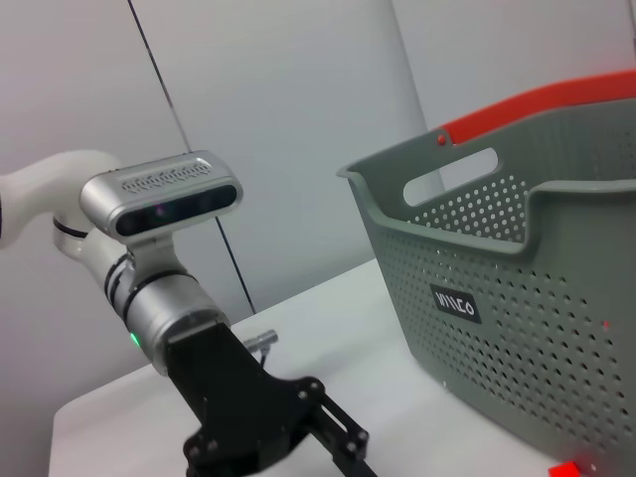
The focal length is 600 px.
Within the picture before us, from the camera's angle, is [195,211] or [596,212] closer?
[596,212]

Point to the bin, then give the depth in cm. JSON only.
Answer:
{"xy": [517, 288], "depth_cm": 33.7}

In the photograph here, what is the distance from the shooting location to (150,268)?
1.503 ft

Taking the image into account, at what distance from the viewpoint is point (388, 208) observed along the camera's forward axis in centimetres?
56.8

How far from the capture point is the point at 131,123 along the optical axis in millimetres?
800

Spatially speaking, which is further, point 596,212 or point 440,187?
point 440,187

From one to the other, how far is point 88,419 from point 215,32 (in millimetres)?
514

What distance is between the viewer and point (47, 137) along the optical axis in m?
0.767

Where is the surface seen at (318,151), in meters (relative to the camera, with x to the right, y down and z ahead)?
(-0.007, -0.131, 0.885)

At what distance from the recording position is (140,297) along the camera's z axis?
0.444m

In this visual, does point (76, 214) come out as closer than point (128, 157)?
Yes

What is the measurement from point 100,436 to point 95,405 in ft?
0.292

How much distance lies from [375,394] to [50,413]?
49.0 centimetres

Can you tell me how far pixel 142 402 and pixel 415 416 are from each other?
0.357 meters

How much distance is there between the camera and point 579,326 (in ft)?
1.012

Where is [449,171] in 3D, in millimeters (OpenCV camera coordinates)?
(189, -104, 904)

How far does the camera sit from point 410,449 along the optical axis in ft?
1.487

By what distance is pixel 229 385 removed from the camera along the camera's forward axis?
0.375 m
